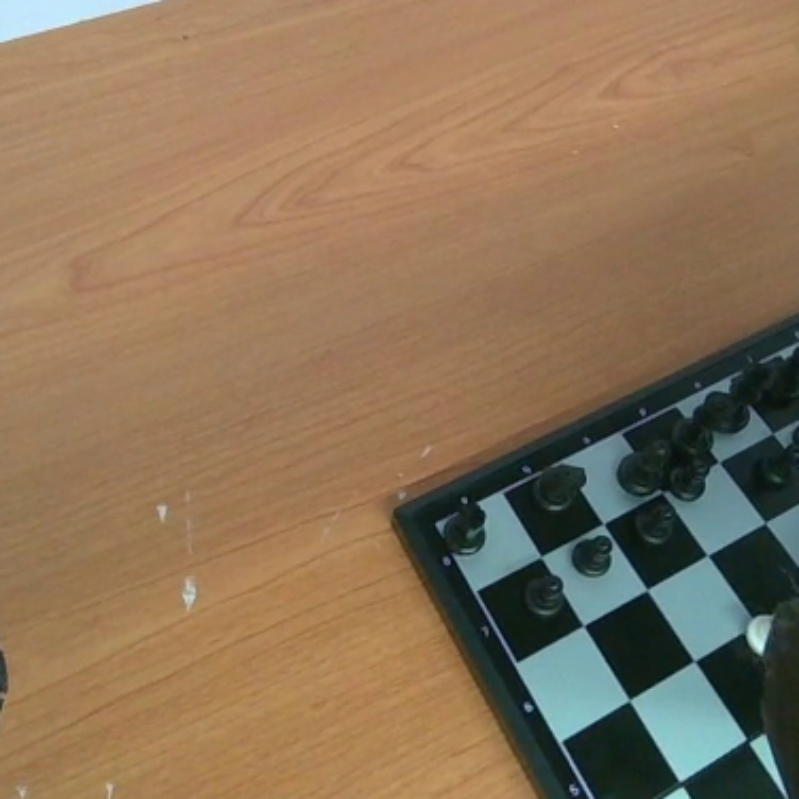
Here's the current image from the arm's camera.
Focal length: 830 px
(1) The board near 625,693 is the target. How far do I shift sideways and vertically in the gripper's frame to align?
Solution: 0.095 metres right, 0.181 metres down
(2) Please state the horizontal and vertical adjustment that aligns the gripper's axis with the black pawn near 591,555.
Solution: 0.087 metres right, 0.146 metres down
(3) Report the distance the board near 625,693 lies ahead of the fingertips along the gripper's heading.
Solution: 0.162 metres
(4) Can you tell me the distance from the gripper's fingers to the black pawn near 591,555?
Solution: 0.263 metres
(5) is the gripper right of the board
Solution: no
